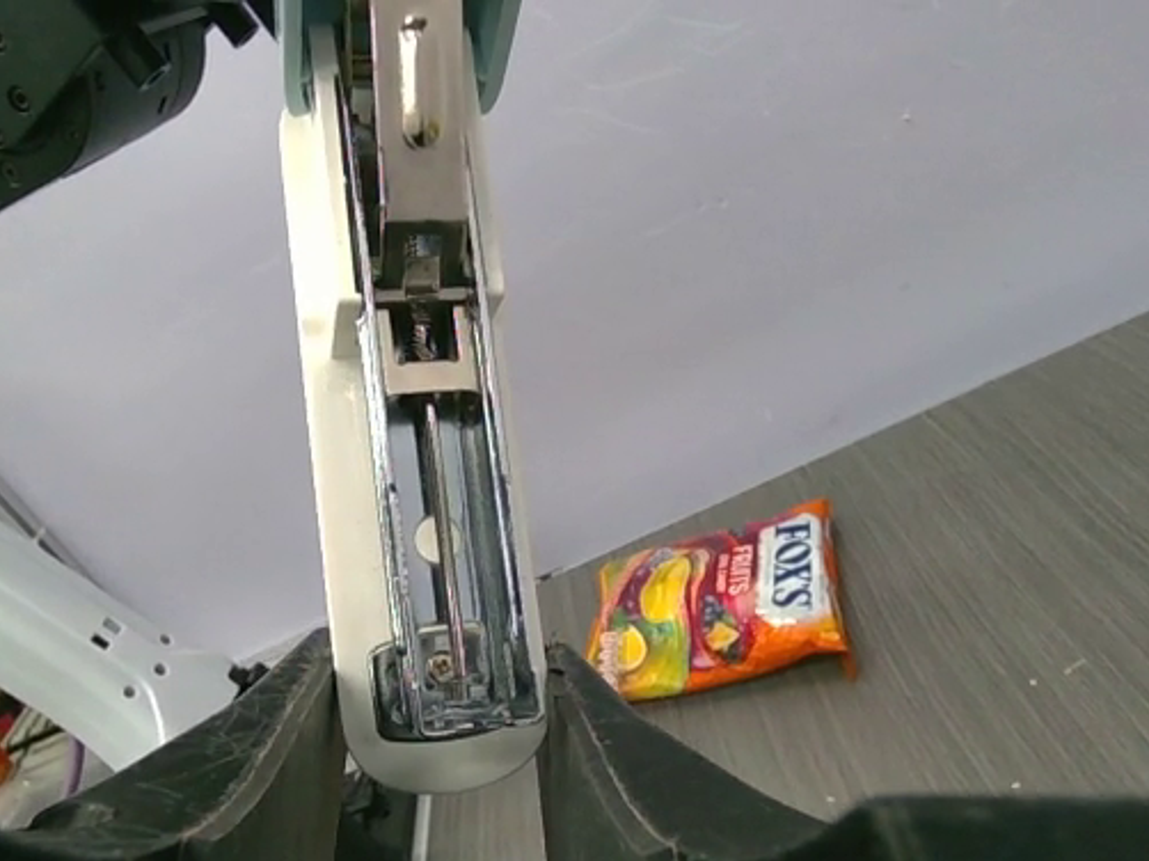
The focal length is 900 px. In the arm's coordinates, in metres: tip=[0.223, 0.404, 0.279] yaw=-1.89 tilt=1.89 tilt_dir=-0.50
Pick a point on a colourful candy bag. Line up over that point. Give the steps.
Colourful candy bag: pixel (706, 612)
Spot straight below the gripper: (440, 656)
Offset right in the picture ≈ 0.037 m
Offset up in the picture ≈ 0.295 m
Picture right, in the arm's axes = (cos(yaw), sin(yaw)) = (cos(-1.89), sin(-1.89)) = (-0.314, -0.949)
Picture up, in the arm's axes = (-sin(yaw), cos(yaw)) = (0.949, -0.314)
Move = offset right × picture right + offset up × picture up = 0.037 × (-0.314, -0.949) + 0.295 × (0.949, -0.314) = (0.268, -0.128) m
Goal = tip + move = (0.223, 0.404) + (0.268, -0.128) = (0.491, 0.276) m
Length of the move = √(0.268² + (-0.128)²) = 0.297 m
Already lined up (within 0.02 m)? 0.297 ≥ 0.02, so no
